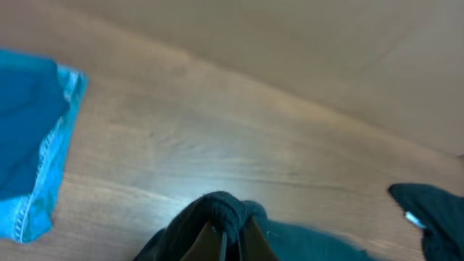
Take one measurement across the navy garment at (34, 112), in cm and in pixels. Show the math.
Real span: about 20.9 cm
Opposite edges: (34, 57), (34, 183)
Span in the image = 183 - 57 = 126 px
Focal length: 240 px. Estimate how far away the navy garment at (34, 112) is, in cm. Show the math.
Depth = focal length * real span / span in the image = 240 * 20.9 / 126 = 39.8 cm
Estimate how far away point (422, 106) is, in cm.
71.0
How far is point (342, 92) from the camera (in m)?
0.695
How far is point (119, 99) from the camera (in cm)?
51.0
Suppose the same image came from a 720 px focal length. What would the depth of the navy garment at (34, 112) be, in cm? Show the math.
Depth = focal length * real span / span in the image = 720 * 20.9 / 126 = 119.4 cm
